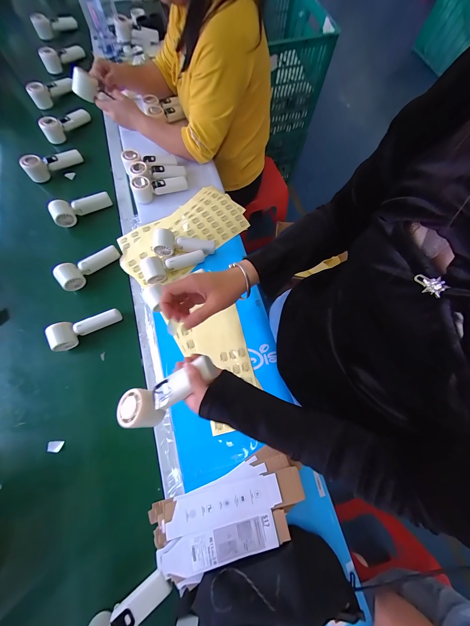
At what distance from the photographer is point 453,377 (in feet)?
0.516

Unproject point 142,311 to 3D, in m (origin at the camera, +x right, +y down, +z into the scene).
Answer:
(-0.249, -0.004, 0.621)

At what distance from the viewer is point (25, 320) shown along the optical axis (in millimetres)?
618

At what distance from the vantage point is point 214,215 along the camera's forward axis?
0.701 meters

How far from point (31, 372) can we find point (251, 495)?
0.585 meters

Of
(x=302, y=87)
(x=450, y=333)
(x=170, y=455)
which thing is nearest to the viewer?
(x=450, y=333)

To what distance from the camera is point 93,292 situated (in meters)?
0.625

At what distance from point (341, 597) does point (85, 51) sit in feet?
6.146

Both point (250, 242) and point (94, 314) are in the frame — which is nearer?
point (94, 314)

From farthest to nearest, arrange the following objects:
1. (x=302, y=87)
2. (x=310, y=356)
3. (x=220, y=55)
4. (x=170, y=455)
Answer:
(x=302, y=87) > (x=220, y=55) > (x=170, y=455) > (x=310, y=356)

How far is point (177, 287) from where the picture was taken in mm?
311

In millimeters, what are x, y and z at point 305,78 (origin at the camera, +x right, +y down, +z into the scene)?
(368, -1229, 1201)

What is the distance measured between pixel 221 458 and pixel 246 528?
0.123m

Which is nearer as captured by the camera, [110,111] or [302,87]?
[110,111]

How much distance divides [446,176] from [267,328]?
1.524ft

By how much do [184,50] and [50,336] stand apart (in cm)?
86.6

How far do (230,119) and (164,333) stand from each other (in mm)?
672

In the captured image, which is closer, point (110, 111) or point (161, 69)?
point (110, 111)

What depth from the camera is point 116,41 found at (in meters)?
1.024

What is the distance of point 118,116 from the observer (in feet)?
2.374

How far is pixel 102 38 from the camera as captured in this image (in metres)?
0.971

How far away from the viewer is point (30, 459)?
514 mm

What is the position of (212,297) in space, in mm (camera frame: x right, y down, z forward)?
(-31, -21, 317)
